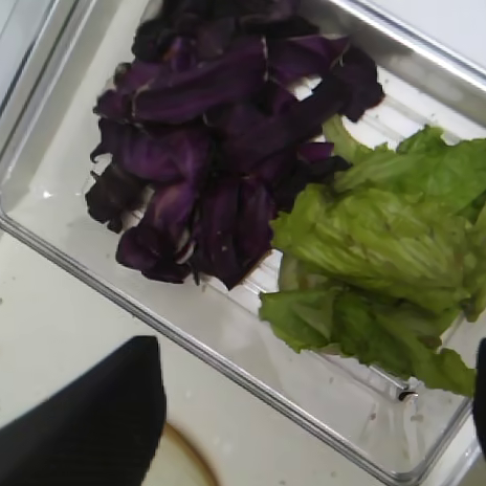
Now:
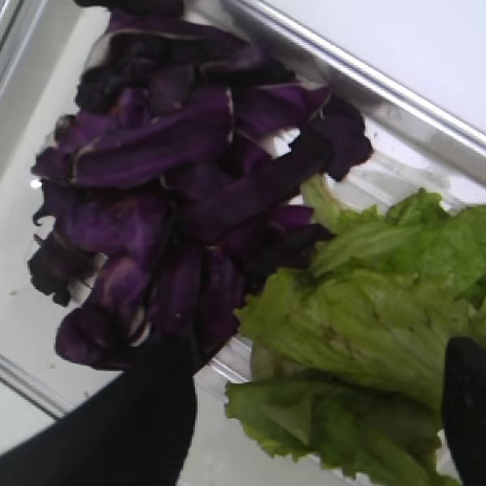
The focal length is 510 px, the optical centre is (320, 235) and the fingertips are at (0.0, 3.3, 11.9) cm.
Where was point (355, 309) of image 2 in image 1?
[370, 222]
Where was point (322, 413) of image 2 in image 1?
[341, 309]
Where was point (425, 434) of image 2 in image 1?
[429, 333]
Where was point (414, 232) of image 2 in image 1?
[420, 158]
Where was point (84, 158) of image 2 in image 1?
[141, 96]
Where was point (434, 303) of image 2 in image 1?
[436, 218]
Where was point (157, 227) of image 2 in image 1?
[204, 154]
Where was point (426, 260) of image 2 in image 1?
[430, 182]
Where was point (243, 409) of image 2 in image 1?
[274, 311]
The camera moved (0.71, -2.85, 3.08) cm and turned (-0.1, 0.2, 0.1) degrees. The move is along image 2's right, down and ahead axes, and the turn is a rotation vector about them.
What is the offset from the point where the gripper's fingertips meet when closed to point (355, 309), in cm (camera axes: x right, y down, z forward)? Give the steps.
Same point in image 1: (370, 222)
Lens distortion: small
Without the rotation = (370, 222) rotated by (0.1, -0.2, -0.1) degrees = (368, 221)
Shift in y = 221 − 309 = -88 px
Pixels from centre = 221 − 235 = -14 px
Depth = (focal length × move down − pixels from centre × move ahead) ÷ shift = (510 × (-2.85) − (-14) × 3.08) ÷ (-88) = (-1453.5 − (-43.12)) ÷ (-88) = -1410.38 ÷ (-88) = 16.0 cm
Right of the camera = (x − centre x) × depth ÷ focal length = (355 − 320) × 16.0 ÷ 510 = 1.1 cm
Down from the camera = (y − centre y) × depth ÷ focal length = (309 − 235) × 16.0 ÷ 510 = 2.3 cm
Offset = (right, down, depth) − fingertips = (1.1, 2.3, 16.0) − (0.0, 3.3, 11.9) = (1.1, -1.0, 4.1) cm
Is that point where the fingertips would close? no
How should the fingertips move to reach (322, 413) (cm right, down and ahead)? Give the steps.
Same point in image 1: (341, 309)
Lens distortion: small
Without the rotation = (341, 309) rotated by (0.1, -0.2, -0.1) degrees = (339, 308)
Shift in y = 308 − 413 = -105 px
Pixels from centre = 308 − 235 = 73 px
Depth = (focal length × move down − pixels from centre × move ahead) ÷ shift = (510 × (-2.85) − 73 × 3.08) ÷ (-105) = (-1453.5 − 224.84) ÷ (-105) = -1678.34 ÷ (-105) = 16.0 cm
Right of the camera = (x − centre x) × depth ÷ focal length = (322 − 320) × 16.0 ÷ 510 = 0.1 cm
Down from the camera = (y − centre y) × depth ÷ focal length = (413 − 235) × 16.0 ÷ 510 = 5.6 cm
Offset = (right, down, depth) − fingertips = (0.1, 5.6, 16.0) − (0.0, 3.3, 11.9) = (0.1, 2.3, 4.1) cm
Is that point where the fingertips would close? no
